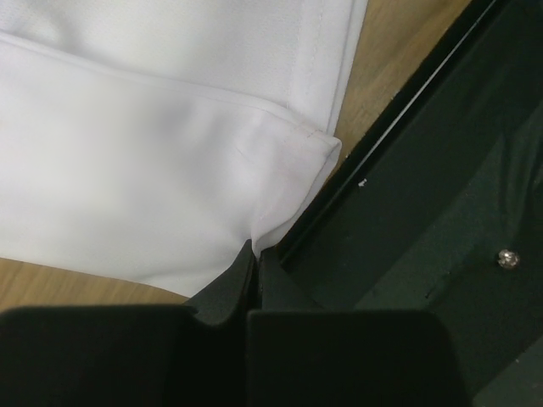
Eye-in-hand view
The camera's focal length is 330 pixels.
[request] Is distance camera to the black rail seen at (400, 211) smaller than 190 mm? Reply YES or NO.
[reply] YES
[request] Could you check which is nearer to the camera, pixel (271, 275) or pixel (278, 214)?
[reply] Pixel (271, 275)
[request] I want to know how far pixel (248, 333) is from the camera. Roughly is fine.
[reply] 33 mm
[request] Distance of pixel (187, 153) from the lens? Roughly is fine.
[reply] 137 mm
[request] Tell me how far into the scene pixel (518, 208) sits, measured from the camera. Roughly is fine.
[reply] 147 mm
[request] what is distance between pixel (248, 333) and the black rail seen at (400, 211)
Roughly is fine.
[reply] 129 mm
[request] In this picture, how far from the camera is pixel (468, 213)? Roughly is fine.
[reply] 148 mm
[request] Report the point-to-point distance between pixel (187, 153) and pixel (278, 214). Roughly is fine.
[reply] 45 mm
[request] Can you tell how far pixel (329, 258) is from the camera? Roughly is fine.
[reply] 154 mm
